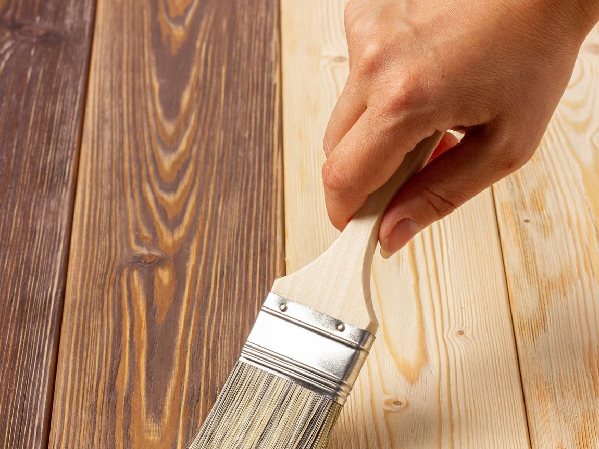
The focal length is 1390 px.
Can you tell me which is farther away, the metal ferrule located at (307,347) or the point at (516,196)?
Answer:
point at (516,196)
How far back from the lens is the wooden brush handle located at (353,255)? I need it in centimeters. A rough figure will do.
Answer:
59
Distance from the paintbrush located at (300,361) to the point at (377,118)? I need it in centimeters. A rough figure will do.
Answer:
11
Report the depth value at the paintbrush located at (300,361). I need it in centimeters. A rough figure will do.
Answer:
58
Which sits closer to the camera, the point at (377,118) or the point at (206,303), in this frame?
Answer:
point at (377,118)
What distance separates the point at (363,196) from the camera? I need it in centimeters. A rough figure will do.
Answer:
58
